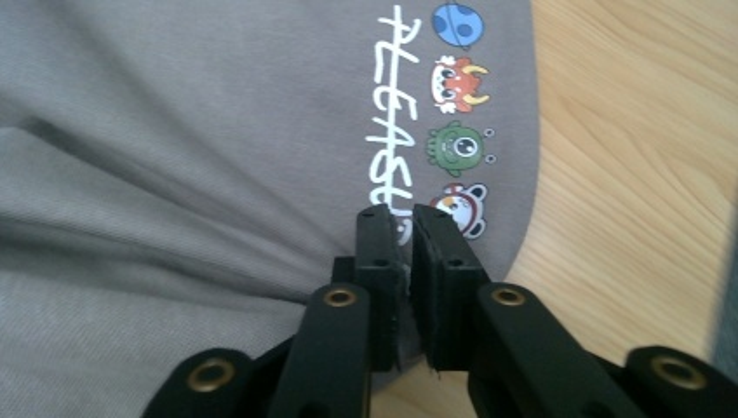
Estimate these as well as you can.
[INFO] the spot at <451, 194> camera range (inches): 4.2
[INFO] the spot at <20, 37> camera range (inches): 3.8
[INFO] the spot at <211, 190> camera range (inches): 3.7
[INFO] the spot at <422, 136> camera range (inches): 4.2
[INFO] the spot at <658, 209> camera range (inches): 5.4
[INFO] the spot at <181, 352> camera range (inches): 3.4
